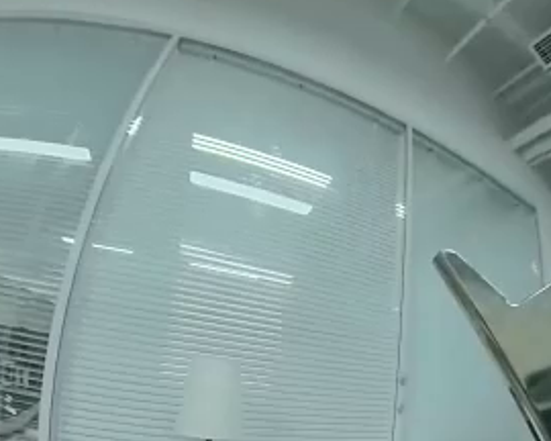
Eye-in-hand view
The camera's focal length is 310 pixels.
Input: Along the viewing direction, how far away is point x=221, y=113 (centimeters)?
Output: ~121 centimeters
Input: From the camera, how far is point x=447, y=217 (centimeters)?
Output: ~132 centimeters
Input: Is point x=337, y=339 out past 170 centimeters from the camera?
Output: nope
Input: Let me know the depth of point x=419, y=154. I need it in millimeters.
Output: ~1441 millimeters
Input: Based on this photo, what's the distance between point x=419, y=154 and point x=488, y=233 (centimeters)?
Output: ~55 centimeters
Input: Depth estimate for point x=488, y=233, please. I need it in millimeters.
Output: ~1379 millimeters
